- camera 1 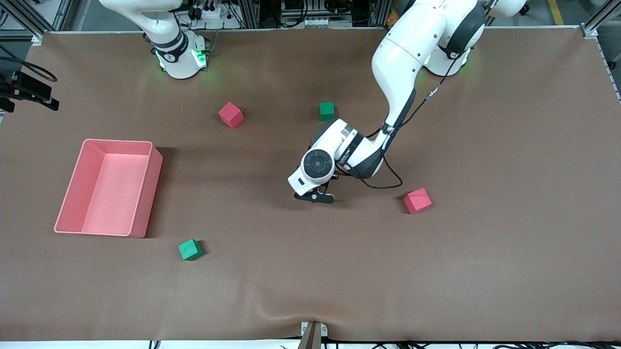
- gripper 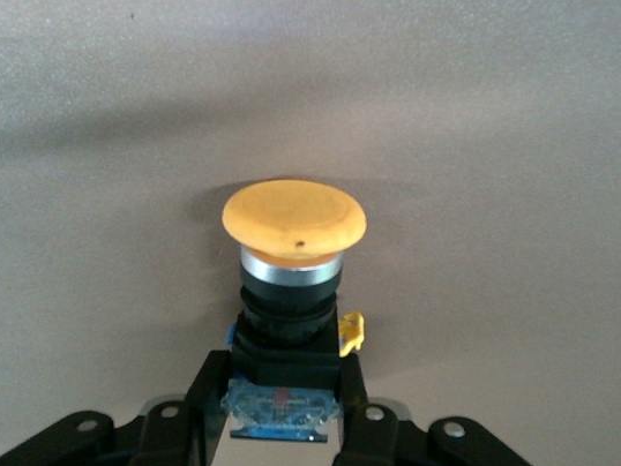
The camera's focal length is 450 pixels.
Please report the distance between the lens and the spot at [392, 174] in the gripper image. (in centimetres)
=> about 13.7 cm
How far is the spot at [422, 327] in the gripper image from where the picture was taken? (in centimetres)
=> about 16.1 cm
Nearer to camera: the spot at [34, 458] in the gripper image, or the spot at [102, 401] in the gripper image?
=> the spot at [34, 458] in the gripper image
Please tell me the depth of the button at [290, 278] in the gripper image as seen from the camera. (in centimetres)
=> about 11.7 cm
